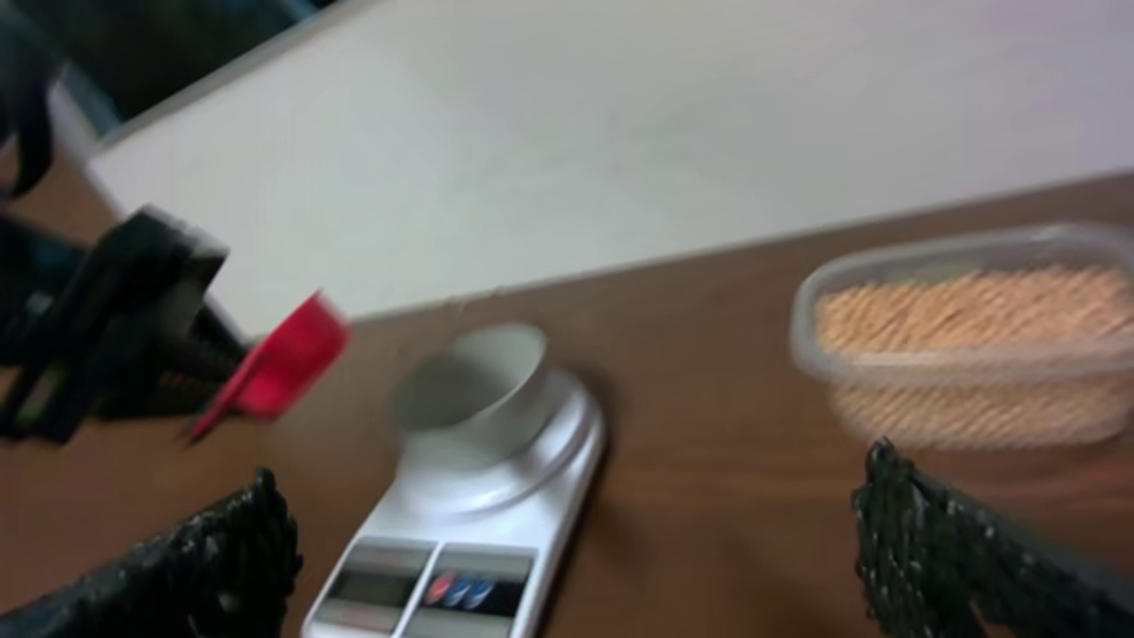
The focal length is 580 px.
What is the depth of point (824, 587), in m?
0.265
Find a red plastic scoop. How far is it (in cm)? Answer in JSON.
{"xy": [293, 355], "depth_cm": 26.2}
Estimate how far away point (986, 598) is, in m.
0.066
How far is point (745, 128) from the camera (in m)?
0.547
